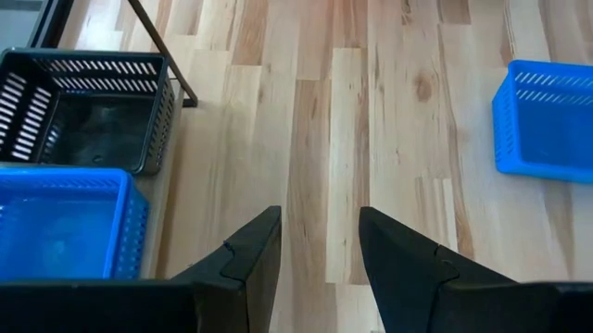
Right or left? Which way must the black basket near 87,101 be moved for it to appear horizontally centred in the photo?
Right.
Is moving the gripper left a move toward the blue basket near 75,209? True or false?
True.
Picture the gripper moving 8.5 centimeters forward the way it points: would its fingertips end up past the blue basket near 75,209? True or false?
False.
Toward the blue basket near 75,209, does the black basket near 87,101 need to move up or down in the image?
Down.
